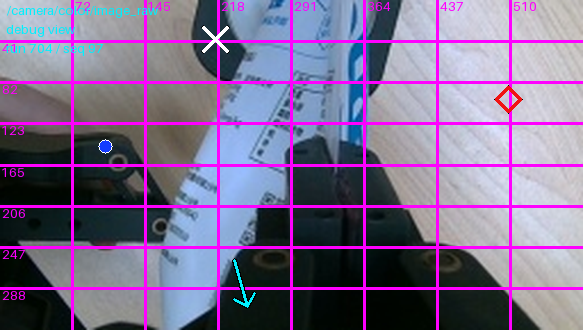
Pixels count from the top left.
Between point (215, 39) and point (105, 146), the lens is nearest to point (105, 146).
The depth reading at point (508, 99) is twenty-eight centimetres.
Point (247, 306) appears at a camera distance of six centimetres.
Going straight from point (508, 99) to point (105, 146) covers twenty-three centimetres.
